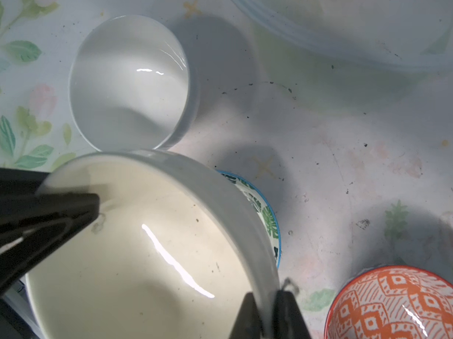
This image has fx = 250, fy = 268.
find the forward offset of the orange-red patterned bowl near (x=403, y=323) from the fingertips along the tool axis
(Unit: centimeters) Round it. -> approximately 8 centimeters
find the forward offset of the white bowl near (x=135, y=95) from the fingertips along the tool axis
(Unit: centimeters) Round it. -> approximately 22 centimeters
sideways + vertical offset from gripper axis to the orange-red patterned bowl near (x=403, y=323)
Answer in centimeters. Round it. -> right 13 centimeters; down 14 centimeters
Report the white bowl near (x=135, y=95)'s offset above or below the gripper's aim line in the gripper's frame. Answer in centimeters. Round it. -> up 2 centimeters
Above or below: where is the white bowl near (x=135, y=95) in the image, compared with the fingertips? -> above
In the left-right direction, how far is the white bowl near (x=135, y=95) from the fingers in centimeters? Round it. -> left 15 centimeters
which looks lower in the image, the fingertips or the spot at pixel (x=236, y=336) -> the spot at pixel (x=236, y=336)
